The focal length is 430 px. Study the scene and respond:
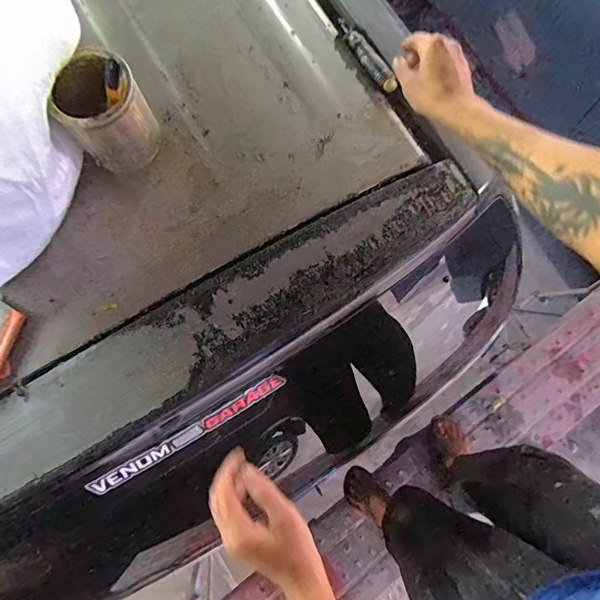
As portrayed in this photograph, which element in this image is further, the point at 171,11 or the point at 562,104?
the point at 562,104

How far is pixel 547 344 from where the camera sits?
1345 mm

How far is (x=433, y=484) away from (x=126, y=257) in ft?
3.463

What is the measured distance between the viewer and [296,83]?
62.0cm

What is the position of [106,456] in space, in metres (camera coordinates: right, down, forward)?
(-0.243, 0.196, 0.539)

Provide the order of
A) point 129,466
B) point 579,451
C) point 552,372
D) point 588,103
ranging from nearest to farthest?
point 129,466, point 552,372, point 588,103, point 579,451

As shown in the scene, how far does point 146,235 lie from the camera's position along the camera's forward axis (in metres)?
0.565

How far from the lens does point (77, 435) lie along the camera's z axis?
517mm

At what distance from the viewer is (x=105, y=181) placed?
1.857ft

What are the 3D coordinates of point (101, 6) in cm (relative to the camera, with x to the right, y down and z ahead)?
(-28.7, -42.4, 62.0)

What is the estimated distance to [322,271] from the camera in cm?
55.9

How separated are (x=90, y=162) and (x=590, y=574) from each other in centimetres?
77.4

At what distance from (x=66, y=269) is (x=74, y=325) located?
0.075m

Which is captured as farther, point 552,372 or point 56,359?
point 552,372

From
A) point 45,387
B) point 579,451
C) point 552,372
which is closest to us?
point 45,387

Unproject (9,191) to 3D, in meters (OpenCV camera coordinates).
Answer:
(-0.291, -0.109, 0.430)

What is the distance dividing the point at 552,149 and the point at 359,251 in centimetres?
24.4

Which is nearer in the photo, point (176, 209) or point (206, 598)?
point (176, 209)

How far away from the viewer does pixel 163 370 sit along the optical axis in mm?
524

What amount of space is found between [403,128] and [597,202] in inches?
13.04

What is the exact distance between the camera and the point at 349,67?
0.638 metres

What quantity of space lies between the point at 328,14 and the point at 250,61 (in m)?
0.156

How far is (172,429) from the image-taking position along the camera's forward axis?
1.811 ft
